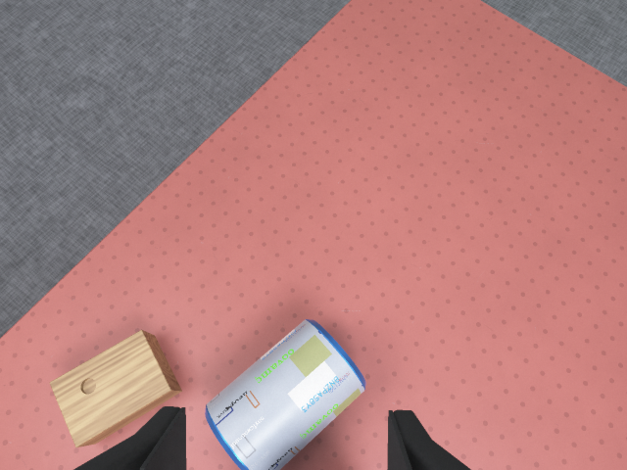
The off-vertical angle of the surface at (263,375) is 52 deg.
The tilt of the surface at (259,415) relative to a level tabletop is 3 deg.
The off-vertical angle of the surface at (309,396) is 72 deg.
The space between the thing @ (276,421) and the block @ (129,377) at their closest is 32 mm.
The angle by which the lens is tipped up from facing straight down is 20 deg.
